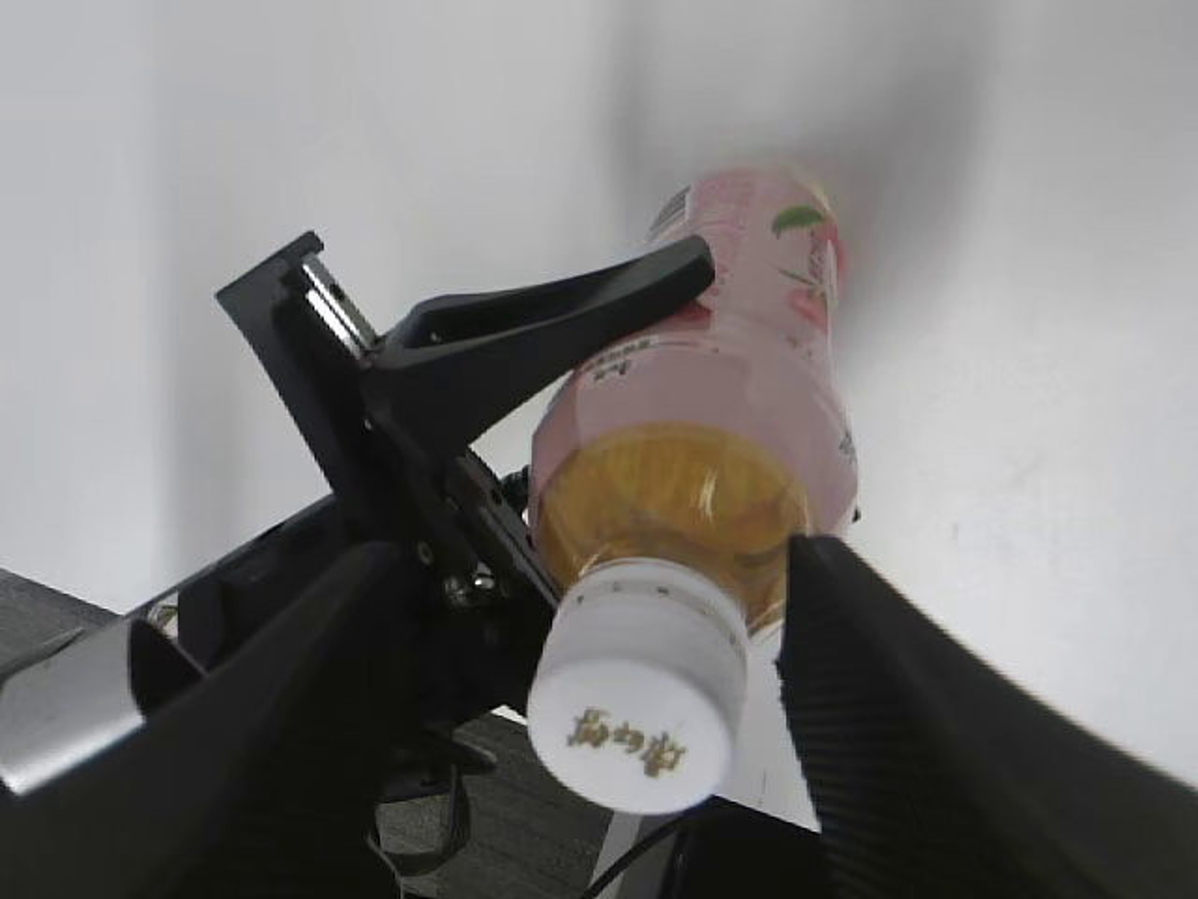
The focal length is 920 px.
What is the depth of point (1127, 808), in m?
0.065
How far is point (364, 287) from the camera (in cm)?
38.1
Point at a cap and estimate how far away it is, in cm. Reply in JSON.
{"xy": [639, 684], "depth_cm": 10.7}
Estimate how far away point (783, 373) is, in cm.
15.3
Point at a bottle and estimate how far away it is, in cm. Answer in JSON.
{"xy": [693, 448], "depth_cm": 13.6}
